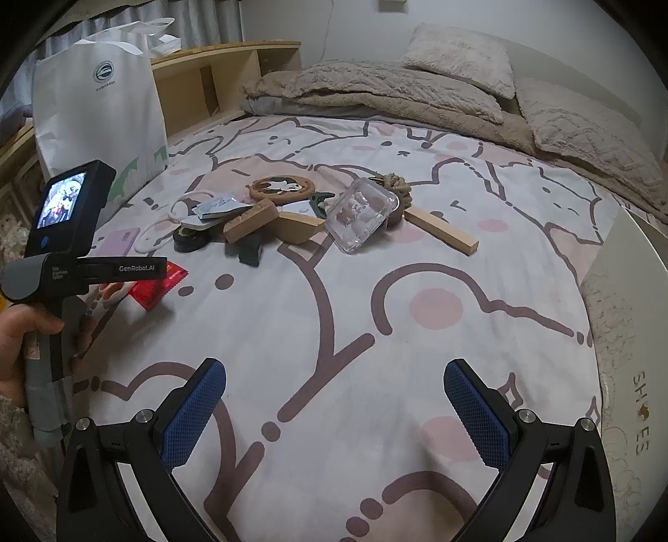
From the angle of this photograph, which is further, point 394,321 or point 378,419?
point 394,321

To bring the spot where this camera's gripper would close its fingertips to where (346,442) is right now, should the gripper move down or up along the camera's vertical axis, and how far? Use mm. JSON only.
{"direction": "down", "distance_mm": 58}

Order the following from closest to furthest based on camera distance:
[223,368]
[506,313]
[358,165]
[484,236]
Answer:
1. [223,368]
2. [506,313]
3. [484,236]
4. [358,165]

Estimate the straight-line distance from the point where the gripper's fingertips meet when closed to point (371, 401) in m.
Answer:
0.05

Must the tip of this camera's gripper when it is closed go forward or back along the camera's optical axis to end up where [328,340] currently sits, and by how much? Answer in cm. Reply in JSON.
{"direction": "forward", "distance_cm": 6.1}

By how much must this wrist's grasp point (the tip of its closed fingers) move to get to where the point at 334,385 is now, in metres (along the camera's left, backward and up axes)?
(0.002, -0.035, -0.030)

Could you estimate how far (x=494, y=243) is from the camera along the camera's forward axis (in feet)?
0.82

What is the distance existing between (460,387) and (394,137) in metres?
0.55

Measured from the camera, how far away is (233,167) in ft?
1.35

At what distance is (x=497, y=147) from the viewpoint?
1.462 feet

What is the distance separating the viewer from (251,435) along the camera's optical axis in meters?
0.14

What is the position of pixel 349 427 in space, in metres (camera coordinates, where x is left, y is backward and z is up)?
(-0.008, -0.143, -0.088)

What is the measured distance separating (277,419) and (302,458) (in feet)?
0.10

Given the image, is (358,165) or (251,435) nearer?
(251,435)

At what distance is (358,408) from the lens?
152 mm

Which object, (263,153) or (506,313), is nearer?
(506,313)

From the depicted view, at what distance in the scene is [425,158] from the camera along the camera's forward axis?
41.5cm

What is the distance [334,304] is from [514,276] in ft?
0.60

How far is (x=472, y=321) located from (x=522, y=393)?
0.240 ft

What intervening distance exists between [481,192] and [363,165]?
203mm

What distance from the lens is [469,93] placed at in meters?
0.52

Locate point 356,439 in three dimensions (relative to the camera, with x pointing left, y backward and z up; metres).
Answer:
(-0.012, -0.138, -0.093)

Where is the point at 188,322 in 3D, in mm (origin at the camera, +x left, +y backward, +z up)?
(134, -205, -32)

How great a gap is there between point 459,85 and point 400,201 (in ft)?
2.16

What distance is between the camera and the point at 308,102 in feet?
2.09

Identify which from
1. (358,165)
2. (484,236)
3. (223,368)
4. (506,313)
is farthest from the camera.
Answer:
(358,165)

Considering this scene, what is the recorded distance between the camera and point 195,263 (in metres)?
0.26
